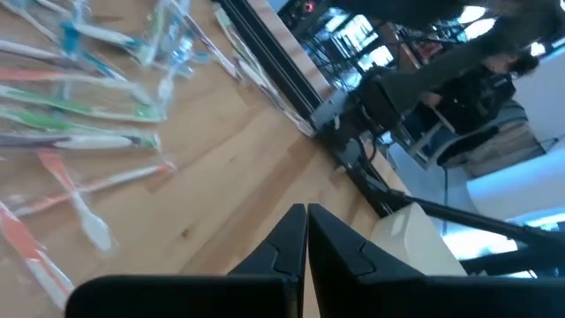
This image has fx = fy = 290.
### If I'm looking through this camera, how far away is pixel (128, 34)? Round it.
35 centimeters.

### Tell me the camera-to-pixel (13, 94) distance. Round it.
23 centimeters.

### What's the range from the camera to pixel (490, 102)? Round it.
159 centimeters.

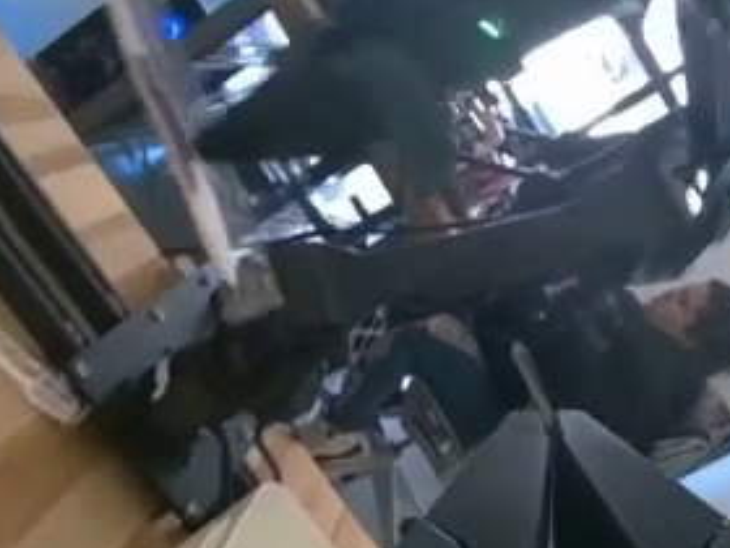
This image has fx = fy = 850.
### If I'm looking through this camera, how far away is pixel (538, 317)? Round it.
210 centimeters.

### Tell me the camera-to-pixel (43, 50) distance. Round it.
243 centimeters.

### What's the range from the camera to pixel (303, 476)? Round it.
71 centimeters.

